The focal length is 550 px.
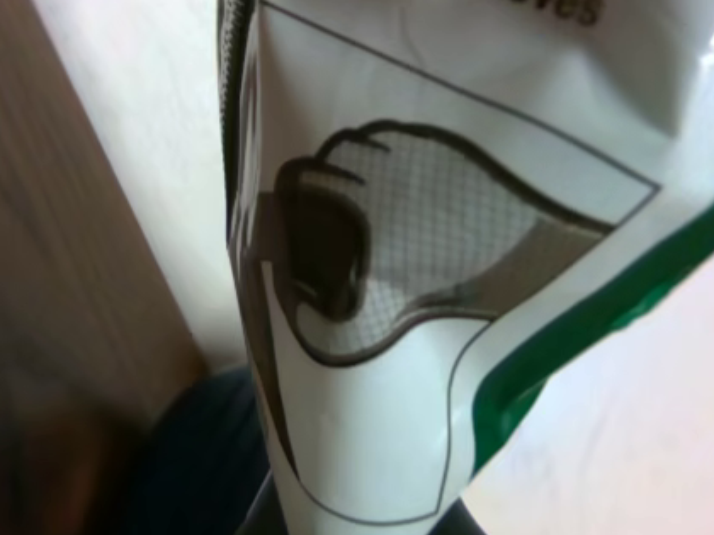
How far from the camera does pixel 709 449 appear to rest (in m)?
0.305

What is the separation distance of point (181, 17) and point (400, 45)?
7.97 inches

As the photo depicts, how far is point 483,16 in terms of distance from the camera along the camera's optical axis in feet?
0.154

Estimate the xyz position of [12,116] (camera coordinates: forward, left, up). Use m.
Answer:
(0.185, 0.118, 0.052)

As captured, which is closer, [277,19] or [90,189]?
[277,19]

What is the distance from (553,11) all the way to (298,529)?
0.058 meters

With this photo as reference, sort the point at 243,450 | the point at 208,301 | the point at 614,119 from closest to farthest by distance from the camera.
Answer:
the point at 614,119
the point at 243,450
the point at 208,301

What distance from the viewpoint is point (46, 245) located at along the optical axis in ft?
0.613

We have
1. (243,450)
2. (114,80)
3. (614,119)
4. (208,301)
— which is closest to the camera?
(614,119)

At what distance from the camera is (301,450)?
0.059 metres

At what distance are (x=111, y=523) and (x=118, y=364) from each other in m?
0.056

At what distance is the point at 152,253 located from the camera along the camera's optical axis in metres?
0.254

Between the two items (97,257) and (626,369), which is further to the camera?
(626,369)

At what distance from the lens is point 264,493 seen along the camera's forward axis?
0.230ft

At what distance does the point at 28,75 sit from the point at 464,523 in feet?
0.704

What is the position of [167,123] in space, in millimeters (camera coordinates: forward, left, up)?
(237, 82, 63)

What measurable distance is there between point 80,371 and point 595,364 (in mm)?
237

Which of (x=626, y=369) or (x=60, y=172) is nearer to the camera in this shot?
(x=60, y=172)

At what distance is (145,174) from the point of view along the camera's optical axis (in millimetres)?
246

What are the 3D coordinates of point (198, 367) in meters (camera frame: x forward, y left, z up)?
(0.270, 0.078, -0.049)

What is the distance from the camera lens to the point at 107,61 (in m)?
0.227

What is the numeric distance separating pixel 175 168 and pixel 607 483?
0.289 metres

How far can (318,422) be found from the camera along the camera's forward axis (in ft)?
0.187
